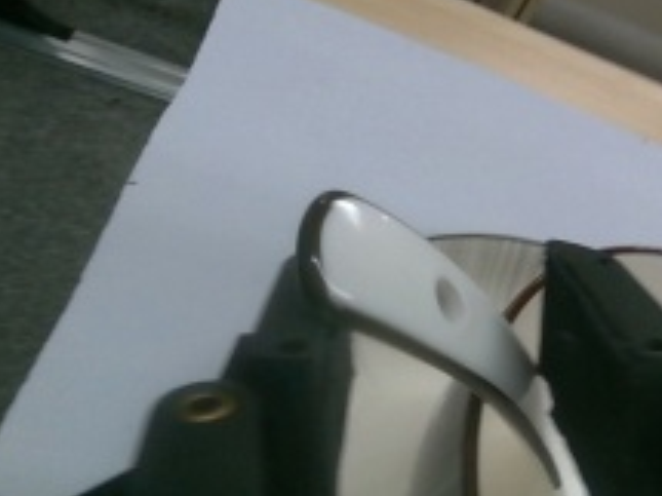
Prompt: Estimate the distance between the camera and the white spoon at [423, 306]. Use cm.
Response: 9.2 centimetres

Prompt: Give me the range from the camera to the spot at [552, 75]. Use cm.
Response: 35.9 centimetres

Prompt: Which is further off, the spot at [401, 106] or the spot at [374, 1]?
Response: the spot at [374, 1]

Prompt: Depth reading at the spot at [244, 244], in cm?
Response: 20.4 centimetres

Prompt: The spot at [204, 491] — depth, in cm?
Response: 5.8 centimetres

